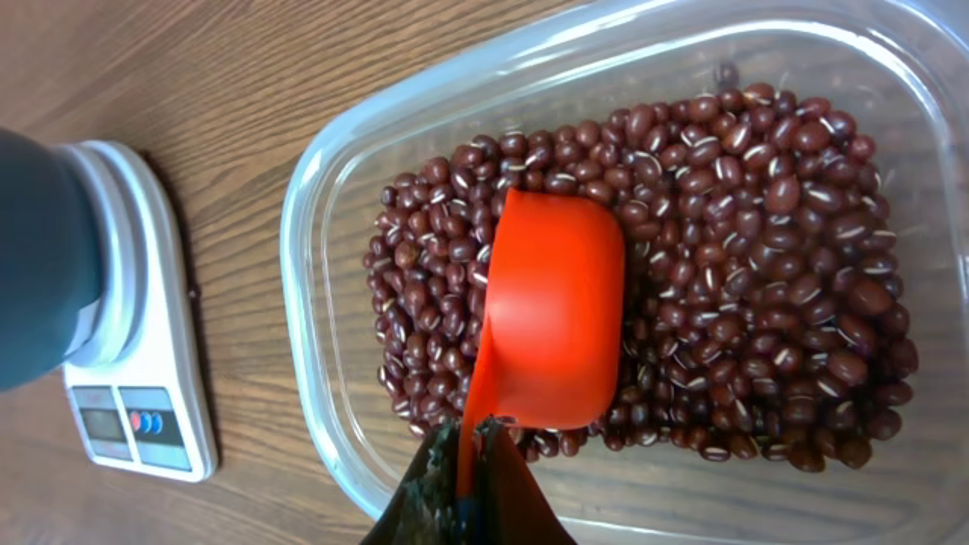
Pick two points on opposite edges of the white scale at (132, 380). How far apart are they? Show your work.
Real size ≈ 21.8 cm
Edges: (93, 140), (150, 475)
Apparent size = √((150 - 93)² + (475 - 140)²) = 340 px
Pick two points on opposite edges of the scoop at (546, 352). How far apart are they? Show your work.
Real size ≈ 3.2 cm
Edges: (481, 341), (615, 364)
Apparent size = √((615 - 481)² + (364 - 341)²) = 136 px
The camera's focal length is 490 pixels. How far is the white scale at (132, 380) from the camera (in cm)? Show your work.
Distance from the camera = focal length × real size / apparent size = 490 × 21.8 / 340 = 31.4 cm
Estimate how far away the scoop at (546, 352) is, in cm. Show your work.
Distance from the camera = focal length × real size / apparent size = 490 × 3.2 / 136 = 11.5 cm
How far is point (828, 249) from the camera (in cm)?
10.4
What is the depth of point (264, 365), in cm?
27.4
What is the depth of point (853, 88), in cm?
13.1
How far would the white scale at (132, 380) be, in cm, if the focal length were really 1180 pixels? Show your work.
Distance from the camera = focal length × real size / apparent size = 1180 × 21.8 / 340 = 75.7 cm
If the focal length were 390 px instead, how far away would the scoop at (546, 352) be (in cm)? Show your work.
Distance from the camera = focal length × real size / apparent size = 390 × 3.2 / 136 = 9.2 cm
